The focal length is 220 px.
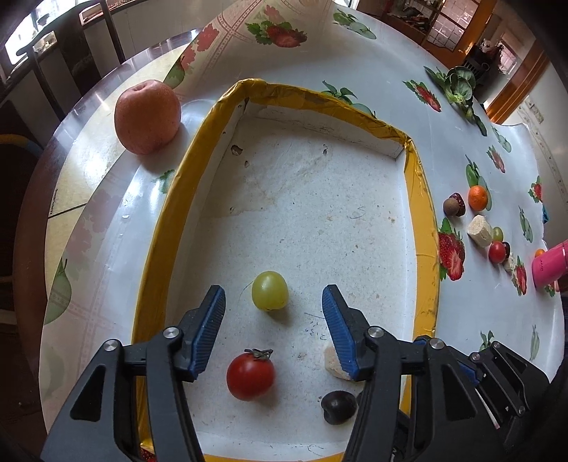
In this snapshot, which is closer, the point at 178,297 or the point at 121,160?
the point at 178,297

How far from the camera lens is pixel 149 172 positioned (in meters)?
0.17

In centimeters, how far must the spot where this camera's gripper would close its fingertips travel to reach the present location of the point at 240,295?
2.8

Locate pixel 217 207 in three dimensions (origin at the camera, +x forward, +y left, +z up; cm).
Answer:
(16.4, 4.3, 2.0)

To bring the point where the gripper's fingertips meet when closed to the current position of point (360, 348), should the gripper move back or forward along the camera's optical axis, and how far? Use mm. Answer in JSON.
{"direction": "back", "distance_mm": 62}

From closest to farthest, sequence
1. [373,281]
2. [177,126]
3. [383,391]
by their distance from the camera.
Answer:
[383,391] → [373,281] → [177,126]

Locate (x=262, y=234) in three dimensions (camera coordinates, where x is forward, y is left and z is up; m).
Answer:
(0.163, 0.008, -0.001)

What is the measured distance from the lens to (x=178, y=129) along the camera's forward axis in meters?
0.19

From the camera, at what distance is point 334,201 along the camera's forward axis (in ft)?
0.59

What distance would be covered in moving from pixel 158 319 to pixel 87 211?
0.12m

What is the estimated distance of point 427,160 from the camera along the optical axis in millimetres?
218

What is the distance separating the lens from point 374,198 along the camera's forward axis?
0.615 feet

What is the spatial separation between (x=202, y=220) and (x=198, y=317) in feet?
0.28

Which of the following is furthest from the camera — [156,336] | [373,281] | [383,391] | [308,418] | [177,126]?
[177,126]

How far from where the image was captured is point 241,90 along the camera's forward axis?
0.16 metres

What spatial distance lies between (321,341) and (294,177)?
0.13 meters

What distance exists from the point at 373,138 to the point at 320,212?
108 mm

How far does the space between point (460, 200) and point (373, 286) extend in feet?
0.56

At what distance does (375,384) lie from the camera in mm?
50

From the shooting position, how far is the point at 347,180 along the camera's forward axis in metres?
0.19

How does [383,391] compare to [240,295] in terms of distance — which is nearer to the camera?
[383,391]

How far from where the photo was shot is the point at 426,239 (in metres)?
0.15

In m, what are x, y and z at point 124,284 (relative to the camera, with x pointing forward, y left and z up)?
(0.140, 0.117, -0.041)

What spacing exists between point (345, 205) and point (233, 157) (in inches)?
4.18

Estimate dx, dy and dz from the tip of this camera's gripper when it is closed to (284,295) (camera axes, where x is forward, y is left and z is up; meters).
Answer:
(0.003, -0.007, -0.004)

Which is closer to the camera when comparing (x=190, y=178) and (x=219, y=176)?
(x=190, y=178)

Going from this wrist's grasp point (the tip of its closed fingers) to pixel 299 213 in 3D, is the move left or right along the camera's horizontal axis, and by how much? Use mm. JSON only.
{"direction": "right", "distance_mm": 21}
